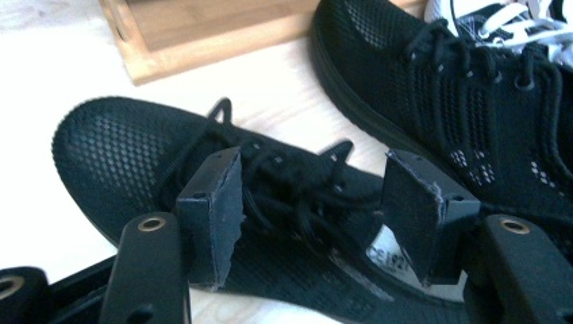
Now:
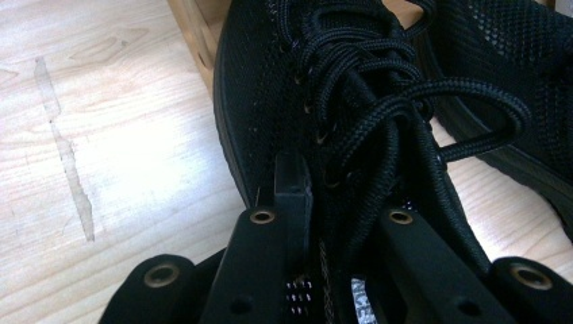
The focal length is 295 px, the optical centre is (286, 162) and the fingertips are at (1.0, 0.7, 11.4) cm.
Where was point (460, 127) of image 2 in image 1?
[343, 101]
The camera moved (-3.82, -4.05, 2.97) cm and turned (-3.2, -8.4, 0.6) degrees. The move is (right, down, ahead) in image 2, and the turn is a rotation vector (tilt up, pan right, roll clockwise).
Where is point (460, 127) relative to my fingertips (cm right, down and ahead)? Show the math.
Match in image 1: (343, 101)
Lens distortion: small
Without the rotation = (343, 101) rotated by (3.2, 8.4, -0.6) degrees = (390, 80)
Disparity in x = 390 − 460 = -70 px
Pixels from centre = 390 − 286 = 104 px
Depth = (focal length × move right − pixels from centre × move ahead) ÷ disparity = (295 × (-3.82) − 104 × 2.97) ÷ (-70) = (-1126.9 − 308.88) ÷ (-70) = -1435.78 ÷ (-70) = 20.5 cm
Right of the camera ≈ 12.2 cm
Down from the camera ≈ -2.5 cm
Offset = (right, down, depth) − fingertips = (12.2, -2.5, 20.5) − (1.0, 0.7, 11.4) = (11.2, -3.2, 9.1) cm
Between the fingers? no
